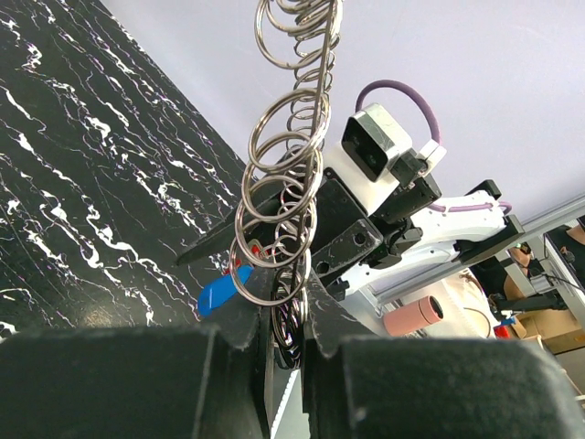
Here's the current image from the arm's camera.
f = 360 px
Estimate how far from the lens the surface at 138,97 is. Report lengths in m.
0.677 metres
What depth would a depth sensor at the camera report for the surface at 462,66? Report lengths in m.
0.663 metres
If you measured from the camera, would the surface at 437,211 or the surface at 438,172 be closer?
the surface at 437,211
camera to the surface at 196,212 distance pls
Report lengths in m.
0.632 metres
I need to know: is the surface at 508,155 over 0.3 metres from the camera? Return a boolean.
true
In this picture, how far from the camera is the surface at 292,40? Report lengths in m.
0.725 metres
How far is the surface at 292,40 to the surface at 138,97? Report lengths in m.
0.326 metres
